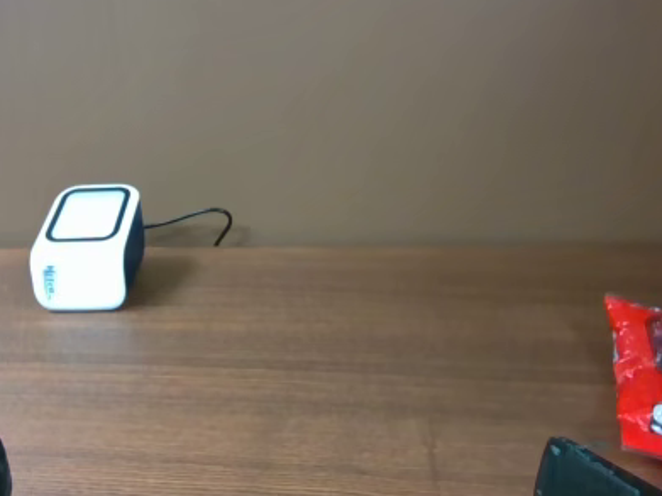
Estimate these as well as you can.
Q1. Forward gap along the tool axis between gripper tips and the scanner at 88,246?
A1. 39 cm

Q2. Tell me the sideways distance I'd have to cover to line up with the scanner at 88,246.
A2. Left by 17 cm

